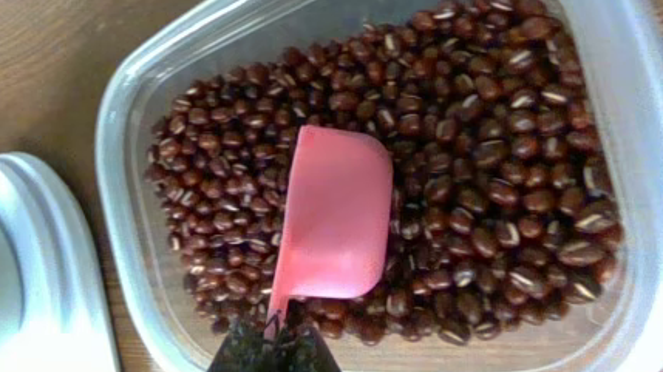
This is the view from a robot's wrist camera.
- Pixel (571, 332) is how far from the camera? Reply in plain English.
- In this image, the depth of pixel (571, 332) is roughly 12.1cm.
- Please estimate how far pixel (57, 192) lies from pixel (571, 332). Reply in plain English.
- The distance from pixel (57, 192) to pixel (571, 332) is 28.4cm.
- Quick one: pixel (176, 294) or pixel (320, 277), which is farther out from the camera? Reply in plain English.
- Of pixel (320, 277) and pixel (176, 294), the one farther from the camera is pixel (176, 294).
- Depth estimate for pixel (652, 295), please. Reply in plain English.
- The z-distance from the camera to pixel (652, 295) is 9.5cm.
